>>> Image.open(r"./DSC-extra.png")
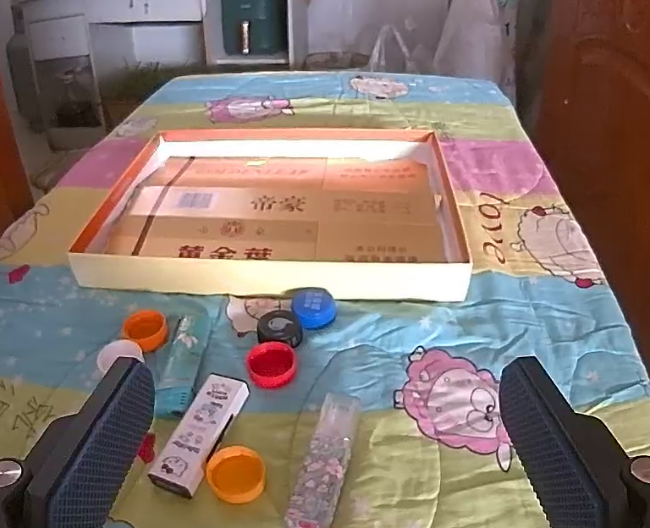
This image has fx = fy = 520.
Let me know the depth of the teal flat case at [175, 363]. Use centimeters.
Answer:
31 centimeters
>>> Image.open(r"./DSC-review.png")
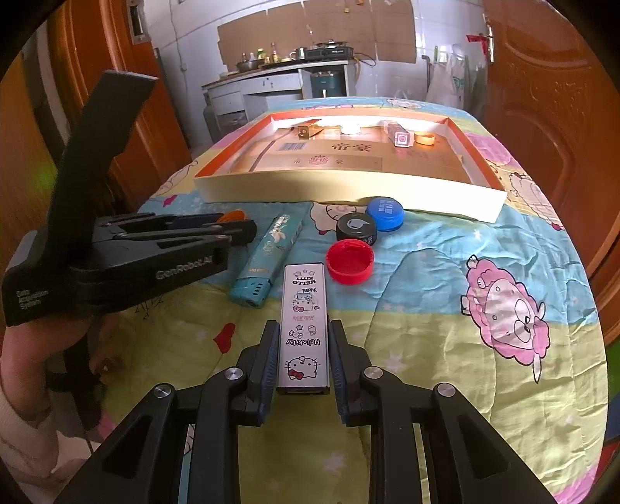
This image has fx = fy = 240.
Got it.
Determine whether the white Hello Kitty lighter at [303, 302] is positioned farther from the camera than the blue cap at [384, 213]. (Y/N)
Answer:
N
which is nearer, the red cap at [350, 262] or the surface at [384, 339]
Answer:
the surface at [384, 339]
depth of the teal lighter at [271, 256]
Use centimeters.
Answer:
16 centimeters
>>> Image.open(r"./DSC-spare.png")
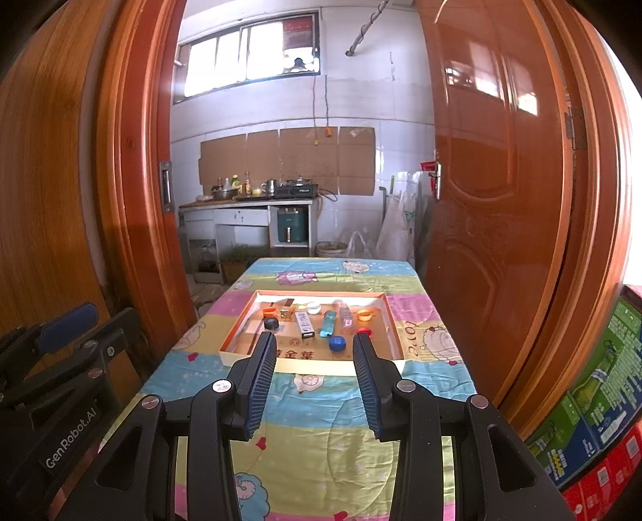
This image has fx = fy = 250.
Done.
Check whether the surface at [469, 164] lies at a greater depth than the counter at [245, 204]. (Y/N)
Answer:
N
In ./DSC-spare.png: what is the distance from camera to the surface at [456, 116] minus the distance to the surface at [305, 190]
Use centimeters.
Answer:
-102 centimeters
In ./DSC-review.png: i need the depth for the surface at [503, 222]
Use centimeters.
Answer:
16 centimeters
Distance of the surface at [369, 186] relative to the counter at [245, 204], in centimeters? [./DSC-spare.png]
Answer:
114 centimeters
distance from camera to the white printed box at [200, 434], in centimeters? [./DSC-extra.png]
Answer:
27 centimeters
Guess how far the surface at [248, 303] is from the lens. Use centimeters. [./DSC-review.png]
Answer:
14 centimeters
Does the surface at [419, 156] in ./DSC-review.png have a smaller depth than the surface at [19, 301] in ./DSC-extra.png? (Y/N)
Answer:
Y
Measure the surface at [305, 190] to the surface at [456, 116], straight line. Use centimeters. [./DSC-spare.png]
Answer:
121 centimeters
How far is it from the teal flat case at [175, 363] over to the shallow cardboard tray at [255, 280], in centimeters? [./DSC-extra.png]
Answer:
8 centimeters
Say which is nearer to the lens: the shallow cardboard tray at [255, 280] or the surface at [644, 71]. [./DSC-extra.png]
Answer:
the shallow cardboard tray at [255, 280]
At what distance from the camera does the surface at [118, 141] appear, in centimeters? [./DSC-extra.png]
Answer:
60 centimeters
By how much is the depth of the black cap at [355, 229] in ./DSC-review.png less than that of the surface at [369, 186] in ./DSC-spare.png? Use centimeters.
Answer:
201 centimeters
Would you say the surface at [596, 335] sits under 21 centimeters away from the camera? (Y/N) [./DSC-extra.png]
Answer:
N
